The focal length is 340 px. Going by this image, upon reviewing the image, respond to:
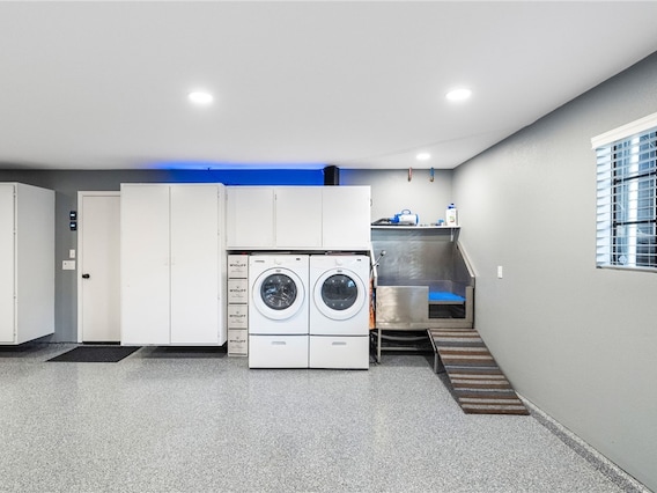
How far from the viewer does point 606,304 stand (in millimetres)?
2126

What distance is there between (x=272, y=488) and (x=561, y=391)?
6.87 ft

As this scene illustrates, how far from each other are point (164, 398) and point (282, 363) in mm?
1246

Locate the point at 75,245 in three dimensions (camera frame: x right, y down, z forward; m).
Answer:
(-3.42, -0.01, 4.47)

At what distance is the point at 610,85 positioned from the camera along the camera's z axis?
2.09 meters

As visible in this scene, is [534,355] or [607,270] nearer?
[607,270]

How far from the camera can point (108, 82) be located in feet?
6.65

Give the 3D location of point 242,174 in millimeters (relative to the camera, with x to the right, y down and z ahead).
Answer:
(-1188, -989, 4625)

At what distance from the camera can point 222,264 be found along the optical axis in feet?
13.1

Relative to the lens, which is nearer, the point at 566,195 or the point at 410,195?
the point at 566,195

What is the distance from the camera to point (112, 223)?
4477 millimetres

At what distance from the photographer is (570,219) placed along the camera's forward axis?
7.96 feet

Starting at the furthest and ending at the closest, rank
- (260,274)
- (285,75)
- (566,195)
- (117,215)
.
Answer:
(117,215)
(260,274)
(566,195)
(285,75)

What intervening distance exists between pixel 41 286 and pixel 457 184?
5.51 m

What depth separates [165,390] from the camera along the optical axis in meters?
3.16

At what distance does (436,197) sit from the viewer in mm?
4680

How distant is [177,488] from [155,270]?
255 cm

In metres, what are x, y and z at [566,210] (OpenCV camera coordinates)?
(1.66, -0.26, 2.47)

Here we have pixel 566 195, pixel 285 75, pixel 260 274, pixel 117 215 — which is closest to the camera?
pixel 285 75

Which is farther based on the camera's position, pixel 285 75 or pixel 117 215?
pixel 117 215

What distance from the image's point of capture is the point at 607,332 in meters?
2.11

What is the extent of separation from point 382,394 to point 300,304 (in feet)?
4.09

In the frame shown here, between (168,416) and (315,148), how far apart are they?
2.80 meters
